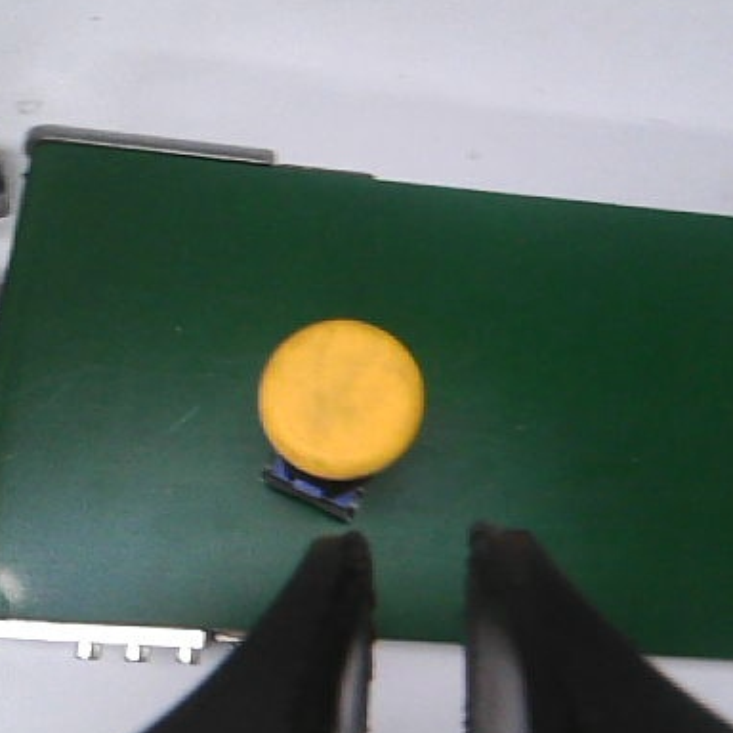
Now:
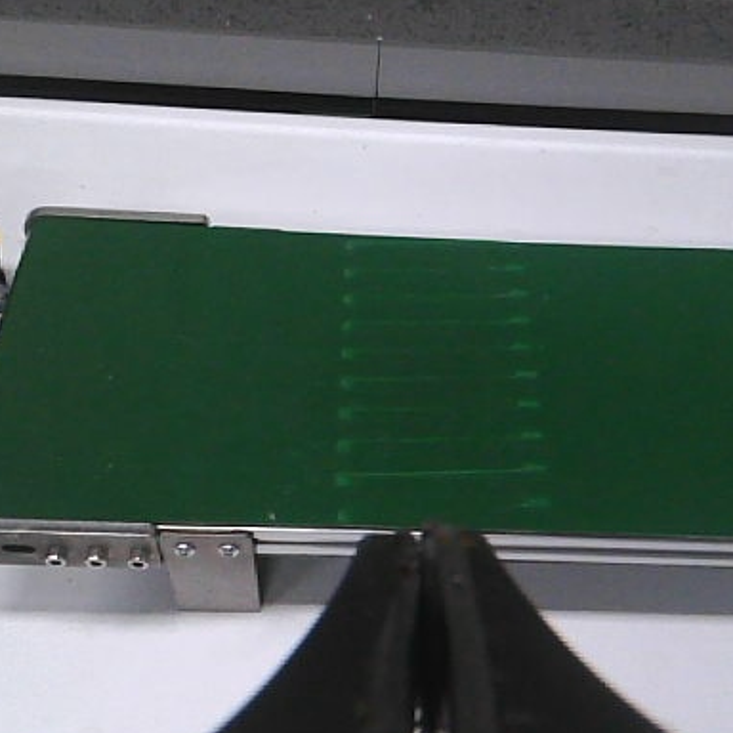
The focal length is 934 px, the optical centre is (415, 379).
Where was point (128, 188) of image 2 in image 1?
[154, 25]
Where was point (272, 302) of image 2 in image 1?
[357, 296]
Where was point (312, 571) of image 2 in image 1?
hidden
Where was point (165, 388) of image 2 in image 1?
[220, 427]
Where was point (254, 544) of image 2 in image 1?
hidden
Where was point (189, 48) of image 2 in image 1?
out of view
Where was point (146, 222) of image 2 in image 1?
[187, 154]
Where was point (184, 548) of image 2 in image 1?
hidden
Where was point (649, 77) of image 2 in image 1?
out of view
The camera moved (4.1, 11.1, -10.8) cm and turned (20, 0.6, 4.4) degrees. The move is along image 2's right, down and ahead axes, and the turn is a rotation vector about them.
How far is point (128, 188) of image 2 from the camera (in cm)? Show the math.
Match in image 1: (154, 25)
Lens distortion: small
Corrected for the turn = (154, 25) rotated by (-20, -0.6, -4.4) degrees = (147, 386)
Parallax in y = 386 - 188 = 198 px
Pixels from centre = 386 - 379 = 7 px
Depth = (focal length × move down - pixels from centre × move ahead) / parallax = (934 × 11.1 - 7 × (-10.8)) / 198 = (10367.4 - (-75.6)) / 198 = 10443 / 198 = 52.7 cm
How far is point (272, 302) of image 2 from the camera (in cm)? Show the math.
Match in image 1: (357, 296)
Lens distortion: small
Corrected for the turn = (357, 296) rotated by (-20, -0.6, -4.4) degrees = (352, 633)
Parallax in y = 633 - 302 = 331 px
Pixels from centre = 633 - 379 = 254 px
Depth = (focal length × move down - pixels from centre × move ahead) / parallax = (934 × 11.1 - 254 × (-10.8)) / 331 = (10367.4 - (-2743.2)) / 331 = 13110.6 / 331 = 39.6 cm
